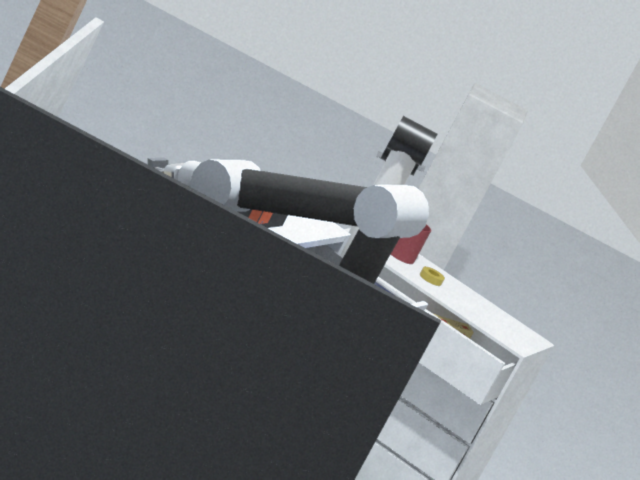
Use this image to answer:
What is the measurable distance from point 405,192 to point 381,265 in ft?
0.476

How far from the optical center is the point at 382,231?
464.7cm

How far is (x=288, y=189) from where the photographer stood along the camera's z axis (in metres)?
4.730

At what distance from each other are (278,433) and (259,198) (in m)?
0.438

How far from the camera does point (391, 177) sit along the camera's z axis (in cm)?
538.3

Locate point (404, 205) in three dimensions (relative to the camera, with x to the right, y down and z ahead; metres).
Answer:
(0.154, -0.063, 4.649)

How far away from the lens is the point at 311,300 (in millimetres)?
4631

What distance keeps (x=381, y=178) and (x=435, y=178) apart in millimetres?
2236

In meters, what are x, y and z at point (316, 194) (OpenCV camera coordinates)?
(-0.006, -0.084, 4.711)

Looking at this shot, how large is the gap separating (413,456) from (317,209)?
175.3 cm

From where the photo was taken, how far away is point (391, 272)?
21.175ft

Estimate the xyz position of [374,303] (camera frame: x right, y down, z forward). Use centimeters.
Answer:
(9.8, 11.5, 461.3)

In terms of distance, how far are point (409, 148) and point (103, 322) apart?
36.93 inches

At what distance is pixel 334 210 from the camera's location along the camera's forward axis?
185.05 inches

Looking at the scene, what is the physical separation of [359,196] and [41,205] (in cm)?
58.2

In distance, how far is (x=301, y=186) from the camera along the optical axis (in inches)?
186.09

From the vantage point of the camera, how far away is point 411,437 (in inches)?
249.69

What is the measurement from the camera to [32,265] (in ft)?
15.424
